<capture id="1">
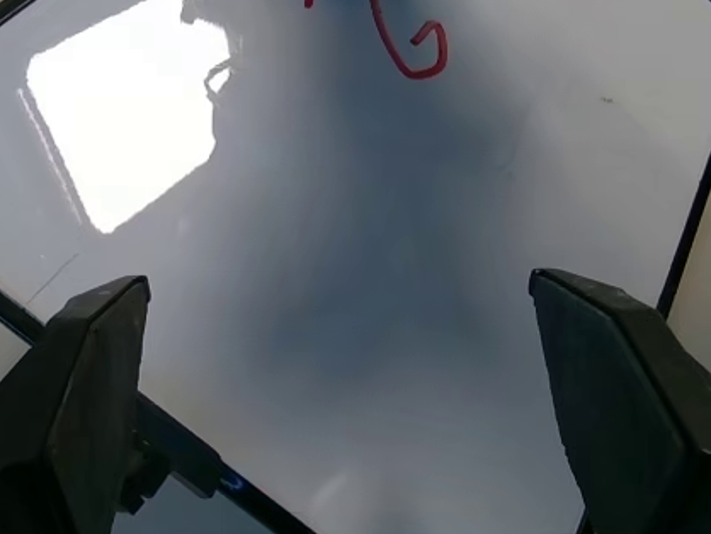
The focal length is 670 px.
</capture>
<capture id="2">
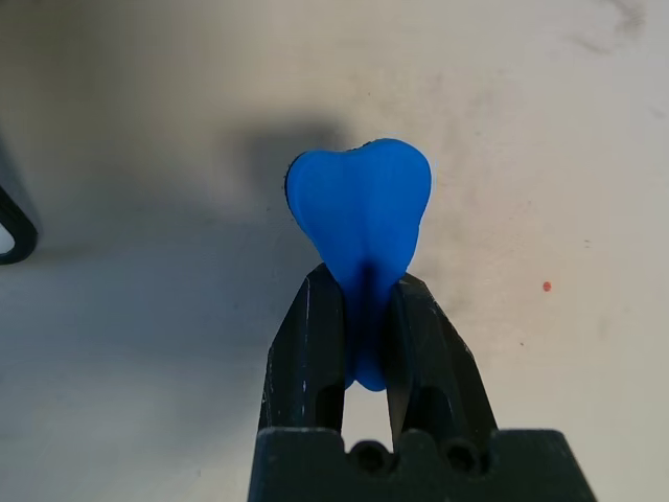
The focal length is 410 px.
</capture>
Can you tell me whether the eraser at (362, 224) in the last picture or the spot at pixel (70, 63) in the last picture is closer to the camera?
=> The eraser at (362, 224) in the last picture.
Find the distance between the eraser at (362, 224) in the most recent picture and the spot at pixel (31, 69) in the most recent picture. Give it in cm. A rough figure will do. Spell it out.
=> Eleven centimetres.
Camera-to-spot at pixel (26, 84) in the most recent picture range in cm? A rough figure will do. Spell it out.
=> Twelve centimetres.
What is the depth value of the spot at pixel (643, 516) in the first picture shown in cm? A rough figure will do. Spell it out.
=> Nine centimetres.
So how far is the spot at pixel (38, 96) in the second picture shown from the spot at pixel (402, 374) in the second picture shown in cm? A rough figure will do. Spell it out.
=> Thirteen centimetres.
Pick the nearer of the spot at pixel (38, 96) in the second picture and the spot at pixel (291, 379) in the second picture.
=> The spot at pixel (291, 379) in the second picture.
